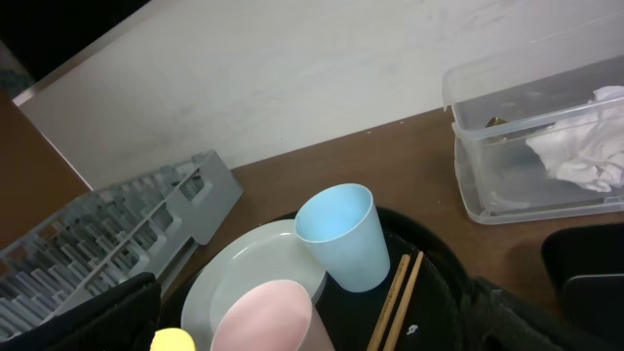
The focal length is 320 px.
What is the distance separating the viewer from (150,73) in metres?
0.692

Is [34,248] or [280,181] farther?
[34,248]

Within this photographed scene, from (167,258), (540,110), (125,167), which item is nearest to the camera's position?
(540,110)

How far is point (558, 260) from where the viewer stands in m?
0.224

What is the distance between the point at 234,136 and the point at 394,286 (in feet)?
1.780

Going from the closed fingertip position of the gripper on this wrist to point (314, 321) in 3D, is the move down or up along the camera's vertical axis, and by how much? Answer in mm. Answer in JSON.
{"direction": "down", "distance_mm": 59}

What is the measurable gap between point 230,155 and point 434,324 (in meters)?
0.615

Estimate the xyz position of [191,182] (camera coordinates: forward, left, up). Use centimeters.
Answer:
(50.7, 18.8, -1.4)

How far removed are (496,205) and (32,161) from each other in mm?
1113

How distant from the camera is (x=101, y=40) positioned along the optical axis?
0.685 m

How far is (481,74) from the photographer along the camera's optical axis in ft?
1.228

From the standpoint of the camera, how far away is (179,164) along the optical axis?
62.1 centimetres

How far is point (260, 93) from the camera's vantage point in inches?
25.55

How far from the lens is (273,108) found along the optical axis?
2.173ft

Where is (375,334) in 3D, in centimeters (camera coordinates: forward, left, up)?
(25.6, -5.4, -13.1)

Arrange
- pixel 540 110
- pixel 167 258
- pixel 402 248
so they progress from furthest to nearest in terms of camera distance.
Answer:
pixel 167 258
pixel 540 110
pixel 402 248

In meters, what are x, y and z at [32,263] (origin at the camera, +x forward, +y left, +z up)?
(0.671, 0.591, -0.191)

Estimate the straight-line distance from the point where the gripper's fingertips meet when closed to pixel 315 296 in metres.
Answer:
0.239

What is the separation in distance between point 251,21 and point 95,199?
58.8 centimetres

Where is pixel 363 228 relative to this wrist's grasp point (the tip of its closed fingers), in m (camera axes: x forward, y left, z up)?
(0.164, -0.044, -0.009)

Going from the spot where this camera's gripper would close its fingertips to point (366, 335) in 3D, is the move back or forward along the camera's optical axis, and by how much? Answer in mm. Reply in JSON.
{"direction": "forward", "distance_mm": 170}

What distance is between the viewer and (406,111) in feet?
1.944

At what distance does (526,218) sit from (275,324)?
24.3 cm

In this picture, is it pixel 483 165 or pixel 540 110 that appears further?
pixel 540 110

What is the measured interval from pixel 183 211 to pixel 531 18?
0.586 meters

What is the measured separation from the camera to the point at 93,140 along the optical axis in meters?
0.864

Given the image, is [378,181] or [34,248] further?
[34,248]
